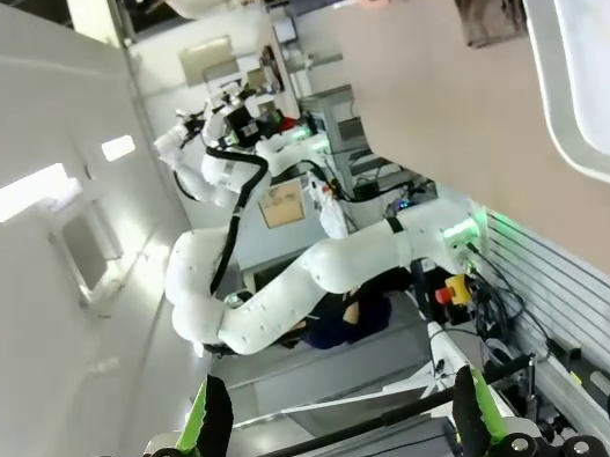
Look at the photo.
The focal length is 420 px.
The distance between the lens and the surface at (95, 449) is 2.03 m.
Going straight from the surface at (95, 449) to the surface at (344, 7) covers 2.50 m.
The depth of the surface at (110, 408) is 2.39 m.
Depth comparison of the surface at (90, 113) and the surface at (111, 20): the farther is the surface at (111, 20).
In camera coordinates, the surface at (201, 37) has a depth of 5.40 m.
